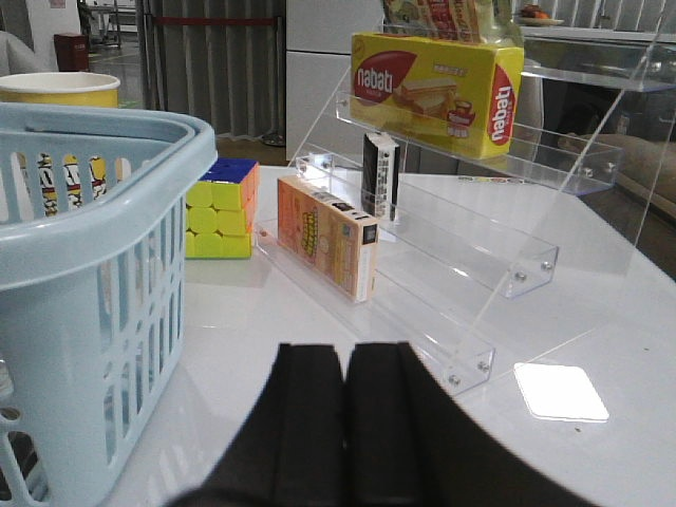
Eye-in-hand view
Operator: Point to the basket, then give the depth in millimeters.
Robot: (94, 211), 202 millimetres
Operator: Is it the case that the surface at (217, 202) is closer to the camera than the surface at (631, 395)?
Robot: Nope.
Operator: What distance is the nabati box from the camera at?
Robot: Approx. 473 millimetres.
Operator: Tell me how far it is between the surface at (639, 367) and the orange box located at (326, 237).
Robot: Approx. 292 millimetres.
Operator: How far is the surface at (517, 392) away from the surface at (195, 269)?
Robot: Approx. 336 millimetres.
